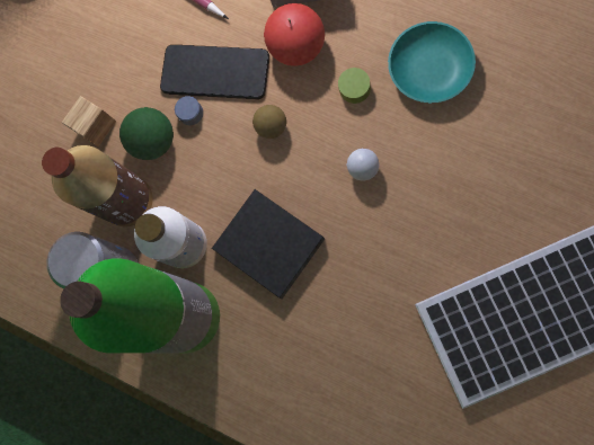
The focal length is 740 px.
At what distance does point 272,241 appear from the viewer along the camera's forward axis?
2.952 feet

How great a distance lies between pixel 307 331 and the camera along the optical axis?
895 mm

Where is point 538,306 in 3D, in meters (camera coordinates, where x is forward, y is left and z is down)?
(0.846, -0.279, 0.098)

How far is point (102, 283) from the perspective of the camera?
2.121 ft

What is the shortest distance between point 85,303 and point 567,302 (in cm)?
53.9

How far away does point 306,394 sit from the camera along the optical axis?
34.75 inches

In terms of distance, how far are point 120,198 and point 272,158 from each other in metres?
0.20

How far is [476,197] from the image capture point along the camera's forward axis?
2.934ft

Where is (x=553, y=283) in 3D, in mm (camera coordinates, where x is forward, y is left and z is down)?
(848, -298, 71)

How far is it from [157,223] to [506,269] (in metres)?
0.41

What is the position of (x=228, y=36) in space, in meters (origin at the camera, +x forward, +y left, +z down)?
(0.978, 0.091, -0.248)

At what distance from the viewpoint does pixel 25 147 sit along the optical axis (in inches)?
39.01

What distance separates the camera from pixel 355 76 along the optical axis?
922mm

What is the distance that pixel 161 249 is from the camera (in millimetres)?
830

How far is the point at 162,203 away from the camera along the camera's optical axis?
0.95 meters
